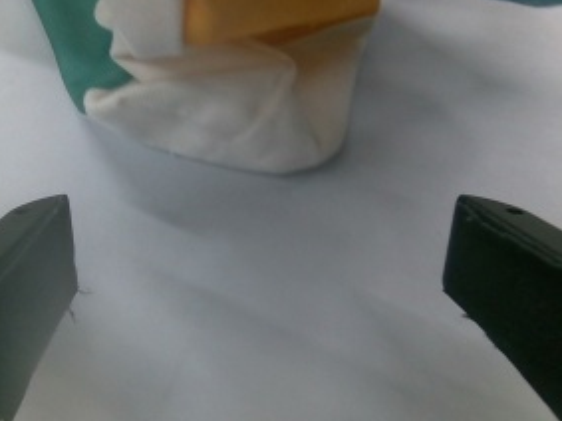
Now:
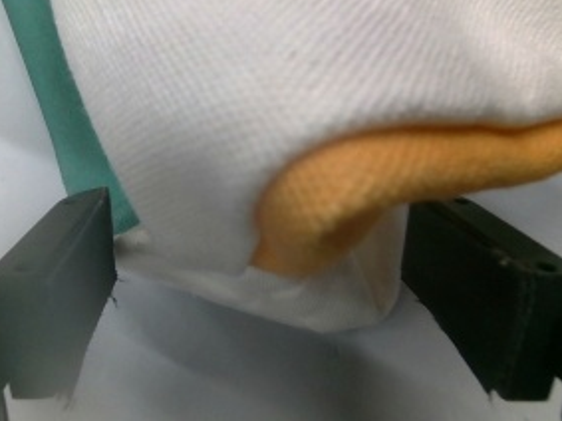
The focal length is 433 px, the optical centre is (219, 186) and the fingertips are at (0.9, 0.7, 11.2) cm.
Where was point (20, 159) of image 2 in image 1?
[26, 67]
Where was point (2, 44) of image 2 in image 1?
out of view
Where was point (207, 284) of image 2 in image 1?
[182, 140]
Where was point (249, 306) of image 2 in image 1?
[215, 155]
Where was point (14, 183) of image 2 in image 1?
[22, 85]
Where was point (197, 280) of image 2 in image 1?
[172, 133]
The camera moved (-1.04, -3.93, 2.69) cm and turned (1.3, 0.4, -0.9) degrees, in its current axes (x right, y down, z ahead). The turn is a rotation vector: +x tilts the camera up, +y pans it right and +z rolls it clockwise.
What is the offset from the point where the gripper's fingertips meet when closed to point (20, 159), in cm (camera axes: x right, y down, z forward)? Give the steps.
Match in image 1: (26, 67)
Lens distortion: small
Without the rotation = (26, 67) rotated by (-1.3, -0.4, 0.9) degrees = (25, 74)
Shift in y = 74 − 159 = -85 px
Pixels from centre = 74 − 186 = -112 px
Depth = (focal length × move down − pixels from centre × move ahead) ÷ shift = (433 × (-3.93) − (-112) × 2.69) ÷ (-85) = (-1701.69 − (-301.28)) ÷ (-85) = -1400.41 ÷ (-85) = 16.5 cm
Right of the camera = (x − centre x) × depth ÷ focal length = (20 − 219) × 16.5 ÷ 433 = -7.6 cm
Down from the camera = (y − centre y) × depth ÷ focal length = (159 − 186) × 16.5 ÷ 433 = -1.0 cm
From the fingertips = (right, down, depth) − fingertips = (-7.6, -1.0, 16.5) − (0.9, 0.7, 11.2) = (-8.5, -1.7, 5.3) cm
Would the fingertips close on that exact spot? no
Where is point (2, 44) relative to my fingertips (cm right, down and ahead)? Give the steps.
Match in image 1: out of view, so can't triangulate
Depth by eye ≈ 21.0 cm
Right of the camera = (x − centre x) × depth ÷ focal length = (2 − 219) × 21.0 ÷ 433 = -10.5 cm
Down from the camera = (y − centre y) × depth ÷ focal length = (44 − 186) × 21.0 ÷ 433 = -6.9 cm
From the fingertips = (right, down, depth) − fingertips = (-10.5, -6.9, 21.0) − (0.9, 0.7, 11.2) = (-11.4, -7.6, 9.8) cm
Would the fingertips close on that exact spot? no
